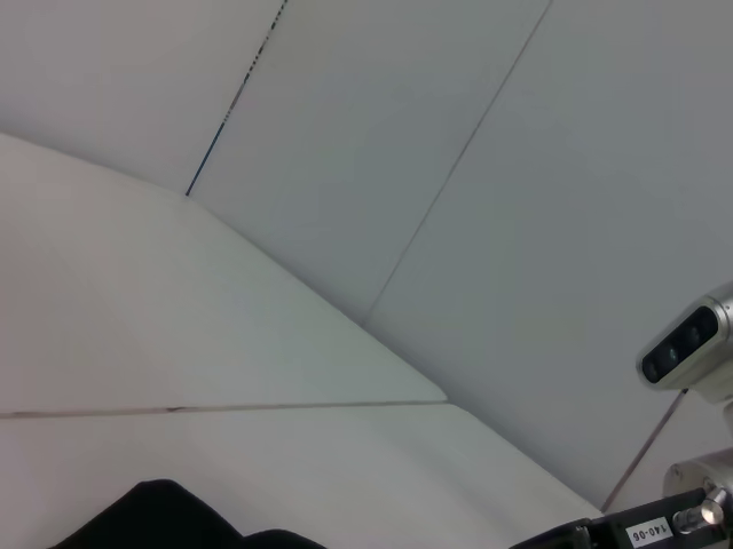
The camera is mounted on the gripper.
**Which is farther from the spot the photo was taken from, point 589,328 or point 268,206?**
point 268,206

